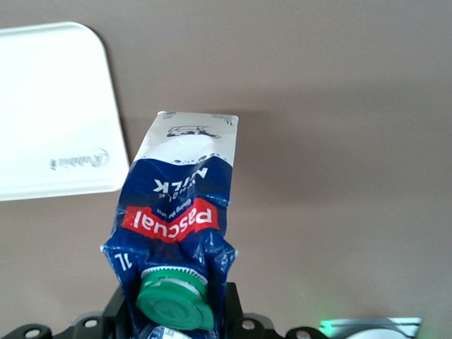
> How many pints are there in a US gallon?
Eight pints
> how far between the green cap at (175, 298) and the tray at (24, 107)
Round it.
~0.39 m.
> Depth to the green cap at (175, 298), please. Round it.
~0.13 m.
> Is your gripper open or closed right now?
I can't tell for sure, because the carton hides the middle of the dark gripper parts at the bottom edge.
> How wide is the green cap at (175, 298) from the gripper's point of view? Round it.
~0.03 m.
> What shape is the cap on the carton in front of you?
The cap is round.
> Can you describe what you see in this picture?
A blue and white one-litre carton with a red label and a green cap is in front of dark gripper parts, with a white rounded-corner object at the upper left on a plain brownish-grey surface.
